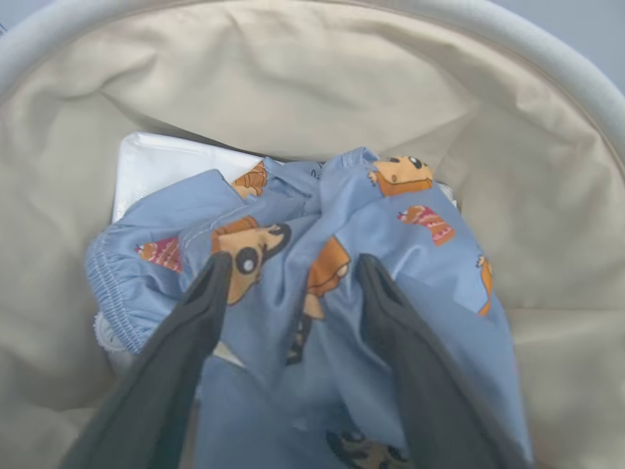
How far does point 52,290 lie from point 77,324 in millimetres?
25

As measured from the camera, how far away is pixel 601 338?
145 millimetres

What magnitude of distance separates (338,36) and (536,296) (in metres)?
0.175

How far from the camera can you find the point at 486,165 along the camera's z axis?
0.191 meters

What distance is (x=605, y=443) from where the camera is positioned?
0.131m

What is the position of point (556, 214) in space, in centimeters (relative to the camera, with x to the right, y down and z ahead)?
(12.8, -1.0, 16.4)

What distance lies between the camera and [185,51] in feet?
0.520

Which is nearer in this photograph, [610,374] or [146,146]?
[610,374]

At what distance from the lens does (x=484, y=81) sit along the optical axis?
15.3 cm

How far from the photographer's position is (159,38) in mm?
150

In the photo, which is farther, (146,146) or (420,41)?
(146,146)

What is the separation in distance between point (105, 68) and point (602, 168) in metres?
0.241

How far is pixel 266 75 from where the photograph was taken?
0.579 feet

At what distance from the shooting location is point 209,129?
0.204 meters

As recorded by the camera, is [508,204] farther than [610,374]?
Yes

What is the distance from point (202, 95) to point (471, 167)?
170 mm

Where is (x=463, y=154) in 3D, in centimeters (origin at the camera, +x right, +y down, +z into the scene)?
(9.4, -5.0, 19.8)
